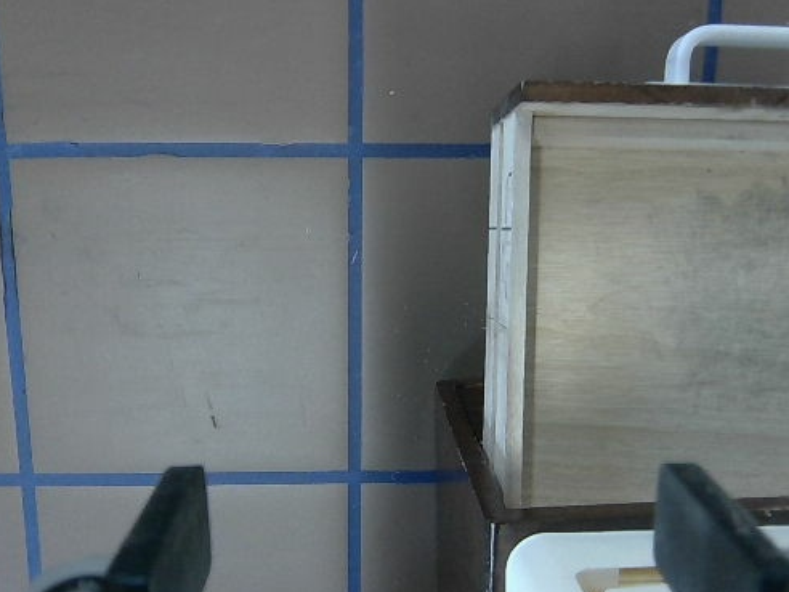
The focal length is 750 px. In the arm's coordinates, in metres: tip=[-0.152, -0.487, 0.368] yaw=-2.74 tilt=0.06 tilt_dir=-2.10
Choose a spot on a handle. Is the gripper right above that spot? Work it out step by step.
Handle: pixel (752, 36)
Going straight down, the gripper lands at: (383, 254)
Offset right in the image ≈ 0.178 m
Offset up in the image ≈ 0.121 m
Image right, in the arm's axes = (cos(yaw), sin(yaw)) = (cos(-2.74), sin(-2.74)) = (-0.920, -0.391)
Image up, in the arm's axes = (-sin(yaw), cos(yaw)) = (0.391, -0.920)
Move = offset right × image right + offset up × image up = 0.178 × (-0.920, -0.391) + 0.121 × (0.391, -0.920) = (-0.116, -0.181) m
Goal = tip + move = (-0.152, -0.487) + (-0.116, -0.181) = (-0.268, -0.668) m
Length of the move = √((-0.116)² + (-0.181)²) = 0.215 m
Lined up (within 0.02 m)? 0.215 ≥ 0.02, so no
